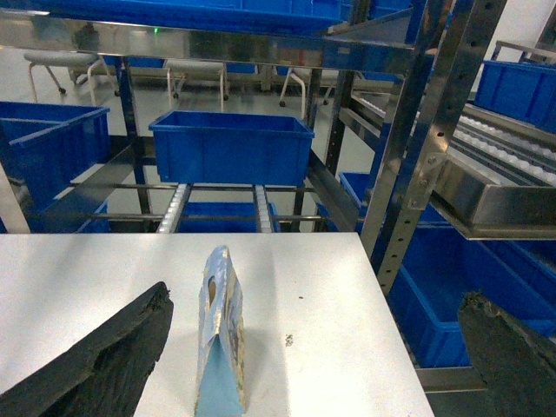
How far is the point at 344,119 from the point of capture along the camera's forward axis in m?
1.137

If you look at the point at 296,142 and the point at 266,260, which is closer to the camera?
the point at 266,260

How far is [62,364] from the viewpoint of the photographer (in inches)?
2.65

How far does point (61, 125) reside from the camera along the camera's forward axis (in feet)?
2.937

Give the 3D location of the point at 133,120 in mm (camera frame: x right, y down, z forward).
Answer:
(-530, -331, 1209)

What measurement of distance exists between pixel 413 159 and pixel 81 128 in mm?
930

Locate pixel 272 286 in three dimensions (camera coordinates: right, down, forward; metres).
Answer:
(-0.021, 0.112, 0.551)

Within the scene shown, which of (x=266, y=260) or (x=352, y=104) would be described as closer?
(x=266, y=260)

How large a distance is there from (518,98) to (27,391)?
139.6cm

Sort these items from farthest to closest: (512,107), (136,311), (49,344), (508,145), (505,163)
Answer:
1. (512,107)
2. (508,145)
3. (505,163)
4. (49,344)
5. (136,311)

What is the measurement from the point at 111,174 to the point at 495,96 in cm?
133.4

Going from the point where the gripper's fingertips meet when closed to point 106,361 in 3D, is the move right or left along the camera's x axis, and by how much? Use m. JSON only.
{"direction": "left", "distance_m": 0.045}

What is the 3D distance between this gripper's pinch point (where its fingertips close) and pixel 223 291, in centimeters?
25.4

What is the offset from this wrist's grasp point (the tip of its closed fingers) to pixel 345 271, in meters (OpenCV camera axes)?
(0.092, 0.073, 0.494)

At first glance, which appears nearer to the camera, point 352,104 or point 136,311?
point 136,311

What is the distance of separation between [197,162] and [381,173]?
59.5 centimetres

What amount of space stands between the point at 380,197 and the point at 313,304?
0.244 metres

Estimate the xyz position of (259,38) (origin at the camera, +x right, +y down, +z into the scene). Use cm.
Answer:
(-3.5, -23.2, 45.7)

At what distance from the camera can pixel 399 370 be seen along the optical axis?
44.8 cm

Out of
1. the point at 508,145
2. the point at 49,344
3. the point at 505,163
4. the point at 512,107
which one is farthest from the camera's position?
the point at 512,107

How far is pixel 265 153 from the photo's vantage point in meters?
1.030

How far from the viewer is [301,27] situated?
0.484 meters

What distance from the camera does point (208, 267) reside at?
38.9 centimetres

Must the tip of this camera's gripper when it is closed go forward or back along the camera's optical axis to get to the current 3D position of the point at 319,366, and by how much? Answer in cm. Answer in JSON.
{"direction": "forward", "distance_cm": 34.2}

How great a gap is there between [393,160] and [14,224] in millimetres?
665

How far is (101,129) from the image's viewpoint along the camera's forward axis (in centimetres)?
117.4

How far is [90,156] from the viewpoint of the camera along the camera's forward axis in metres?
1.102
